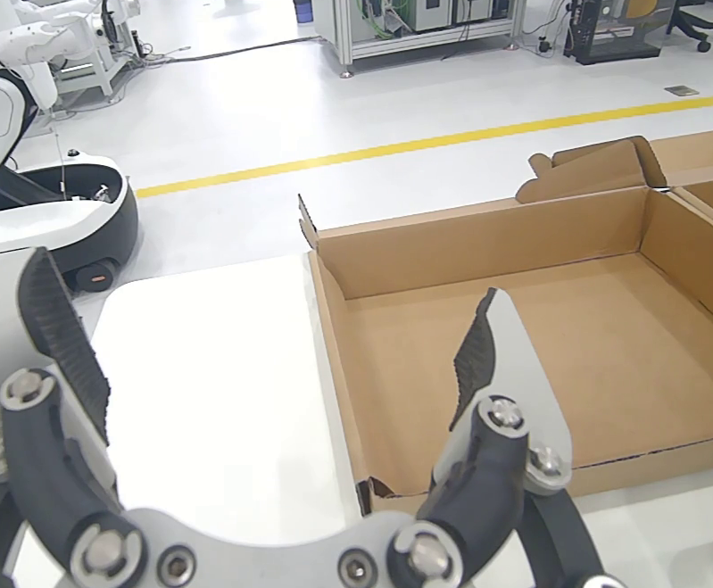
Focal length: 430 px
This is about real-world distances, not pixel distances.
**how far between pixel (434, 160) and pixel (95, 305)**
157.5 centimeters

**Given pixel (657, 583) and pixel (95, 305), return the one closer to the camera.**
Pixel (657, 583)

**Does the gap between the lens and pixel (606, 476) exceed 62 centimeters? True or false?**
False

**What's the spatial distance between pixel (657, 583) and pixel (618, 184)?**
34.1 centimeters

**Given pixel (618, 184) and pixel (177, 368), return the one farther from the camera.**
Pixel (618, 184)

